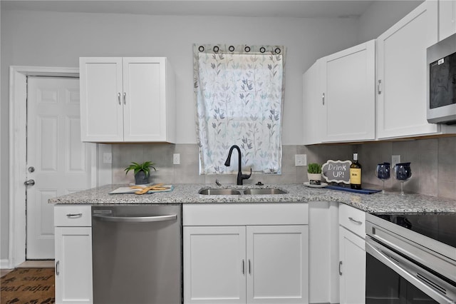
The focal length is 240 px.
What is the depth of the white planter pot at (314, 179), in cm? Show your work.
Edge pixels: (307, 178), (321, 178)
Real span: about 12.9 cm
Span in pixels = 321 - 307 = 14 px
Distance = focal length * real span / span in pixels = 240 * 12.9 / 14 = 221.1 cm
